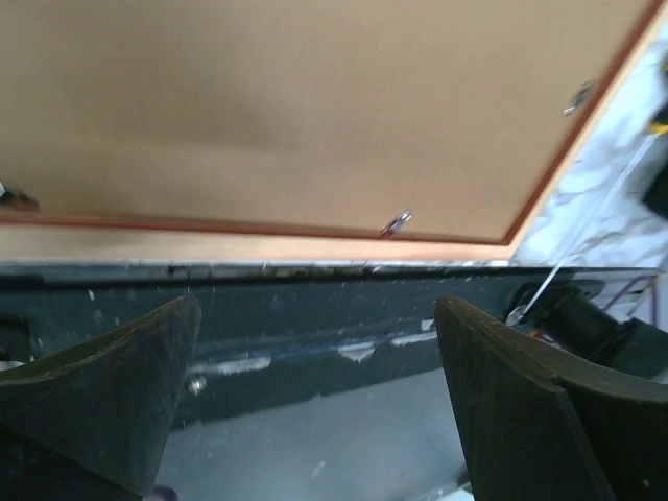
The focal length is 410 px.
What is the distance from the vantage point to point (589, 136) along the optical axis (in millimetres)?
289

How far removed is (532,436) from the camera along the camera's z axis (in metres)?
0.078

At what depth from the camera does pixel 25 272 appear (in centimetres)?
17.1

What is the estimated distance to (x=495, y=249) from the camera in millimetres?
313

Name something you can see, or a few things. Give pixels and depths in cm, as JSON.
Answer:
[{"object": "marble table", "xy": [616, 198], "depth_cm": 41.0}, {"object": "dark rail", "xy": [104, 287], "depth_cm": 19.3}, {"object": "small metal clip", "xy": [395, 222], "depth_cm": 25.1}]

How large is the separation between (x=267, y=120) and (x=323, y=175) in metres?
0.042

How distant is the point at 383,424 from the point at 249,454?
6.47 inches

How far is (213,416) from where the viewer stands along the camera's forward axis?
29.0 centimetres

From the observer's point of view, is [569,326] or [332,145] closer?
[332,145]

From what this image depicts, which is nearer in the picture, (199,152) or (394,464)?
(199,152)

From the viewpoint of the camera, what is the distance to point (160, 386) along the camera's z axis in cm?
11.4

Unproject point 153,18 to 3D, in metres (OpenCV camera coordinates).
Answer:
(-0.060, -0.078, 0.132)

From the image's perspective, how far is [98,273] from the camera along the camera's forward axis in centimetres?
18.8

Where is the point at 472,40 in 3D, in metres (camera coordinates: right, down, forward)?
(0.067, -0.106, 0.200)

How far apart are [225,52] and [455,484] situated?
0.893 meters

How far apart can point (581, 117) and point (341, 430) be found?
1.121ft

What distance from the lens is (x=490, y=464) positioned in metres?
0.099

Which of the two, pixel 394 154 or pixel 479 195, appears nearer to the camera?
pixel 394 154
